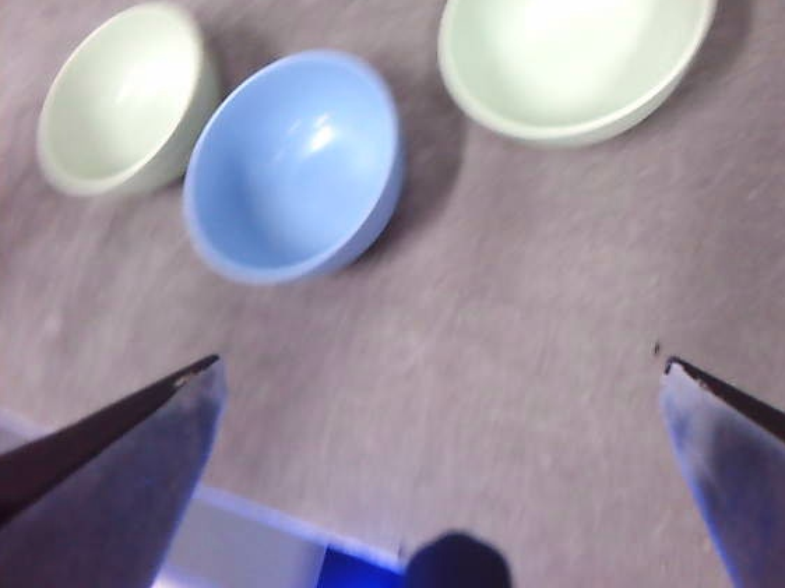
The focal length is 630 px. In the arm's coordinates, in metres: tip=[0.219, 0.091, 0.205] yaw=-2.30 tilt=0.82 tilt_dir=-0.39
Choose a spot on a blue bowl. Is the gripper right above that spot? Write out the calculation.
Blue bowl: at (298, 161)
Going straight down, the gripper lands at: (579, 451)
Error right in the picture ~ -0.169 m
Error up in the picture ~ 0.186 m
Picture right, in the arm's axes = (cos(yaw), sin(yaw)) = (cos(-2.30), sin(-2.30)) = (-0.666, -0.746)
Picture up, in the arm's axes = (-sin(yaw), cos(yaw)) = (0.746, -0.666)
Move = error right * picture right + error up * picture up = -0.169 * (-0.666, -0.746) + 0.186 * (0.746, -0.666) = (0.251, 0.002) m
Target = tip + move = (0.219, 0.091) + (0.251, 0.002) = (0.470, 0.093) m
Distance to move = sqrt(0.251**2 + 0.002**2) = 0.251 m
Lined up (within 0.02 m)? 0.251 >= 0.02, so no
